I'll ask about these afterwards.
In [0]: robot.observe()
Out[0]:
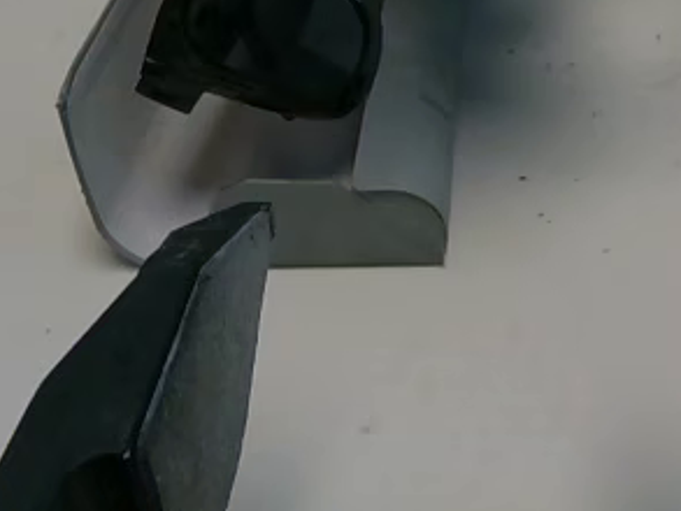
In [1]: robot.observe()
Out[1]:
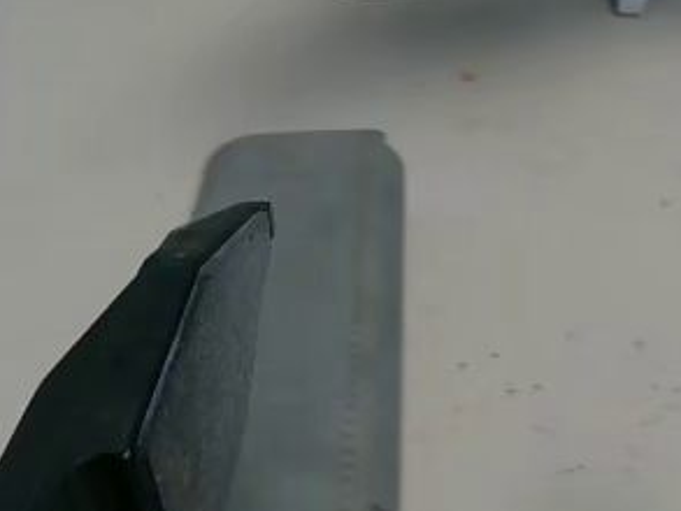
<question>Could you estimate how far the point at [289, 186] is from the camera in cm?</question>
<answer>24.8 cm</answer>
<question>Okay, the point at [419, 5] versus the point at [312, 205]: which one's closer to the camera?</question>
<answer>the point at [312, 205]</answer>
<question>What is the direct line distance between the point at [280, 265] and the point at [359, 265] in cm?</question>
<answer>1.9 cm</answer>
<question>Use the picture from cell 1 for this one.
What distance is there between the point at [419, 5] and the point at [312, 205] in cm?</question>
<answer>16.2 cm</answer>
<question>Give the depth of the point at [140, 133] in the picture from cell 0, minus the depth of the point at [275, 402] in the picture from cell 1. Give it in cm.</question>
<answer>4.0 cm</answer>
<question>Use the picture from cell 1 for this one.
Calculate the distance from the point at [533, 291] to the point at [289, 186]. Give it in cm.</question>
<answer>7.1 cm</answer>
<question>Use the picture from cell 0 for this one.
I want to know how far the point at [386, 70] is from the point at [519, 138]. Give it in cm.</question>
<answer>4.1 cm</answer>
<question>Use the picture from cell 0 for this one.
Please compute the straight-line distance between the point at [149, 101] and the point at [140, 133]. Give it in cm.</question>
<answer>1.0 cm</answer>
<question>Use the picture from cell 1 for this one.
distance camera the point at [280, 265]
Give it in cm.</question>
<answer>22.7 cm</answer>
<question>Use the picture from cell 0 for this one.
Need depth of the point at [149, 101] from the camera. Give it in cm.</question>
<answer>24.0 cm</answer>
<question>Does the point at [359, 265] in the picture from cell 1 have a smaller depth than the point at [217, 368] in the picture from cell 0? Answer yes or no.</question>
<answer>no</answer>
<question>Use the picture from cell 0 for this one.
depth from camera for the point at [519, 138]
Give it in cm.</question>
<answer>24.1 cm</answer>
